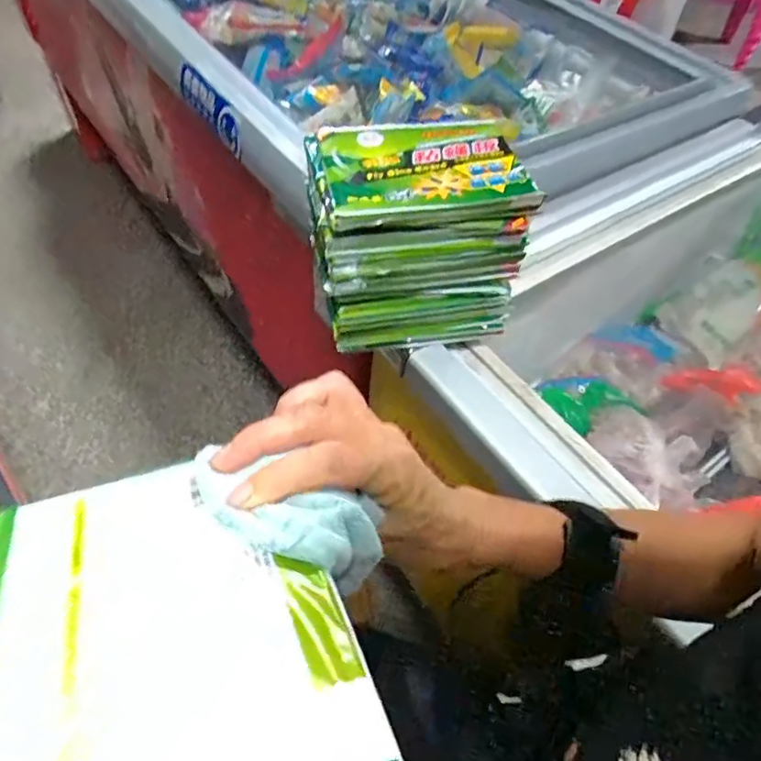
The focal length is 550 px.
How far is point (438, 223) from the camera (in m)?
0.461
